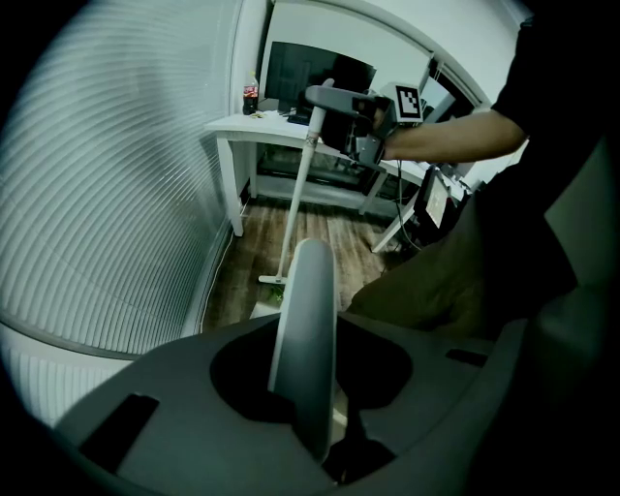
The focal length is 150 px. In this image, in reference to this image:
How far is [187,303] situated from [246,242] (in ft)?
1.792

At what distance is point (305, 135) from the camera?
1.655 feet

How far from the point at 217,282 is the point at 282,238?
542mm

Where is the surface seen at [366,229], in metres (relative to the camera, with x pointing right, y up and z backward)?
(0.592, 0.159, -1.389)

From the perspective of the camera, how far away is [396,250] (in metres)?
1.306

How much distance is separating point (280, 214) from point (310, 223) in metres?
0.273

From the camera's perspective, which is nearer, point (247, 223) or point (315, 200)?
point (247, 223)

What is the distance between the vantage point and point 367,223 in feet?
4.753

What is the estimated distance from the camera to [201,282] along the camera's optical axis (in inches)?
28.08

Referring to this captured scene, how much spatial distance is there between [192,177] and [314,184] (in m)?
1.209

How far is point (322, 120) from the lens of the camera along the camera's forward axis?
0.198 metres

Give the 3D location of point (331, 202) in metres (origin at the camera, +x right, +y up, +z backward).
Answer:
(0.259, 0.447, -1.498)

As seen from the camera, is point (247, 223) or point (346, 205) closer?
point (247, 223)

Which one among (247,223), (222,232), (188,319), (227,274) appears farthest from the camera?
(247,223)

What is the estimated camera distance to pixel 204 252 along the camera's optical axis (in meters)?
0.763

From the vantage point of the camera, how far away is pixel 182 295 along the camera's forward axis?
0.556 meters

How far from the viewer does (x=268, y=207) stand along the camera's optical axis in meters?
1.260

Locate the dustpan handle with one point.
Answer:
(306, 328)
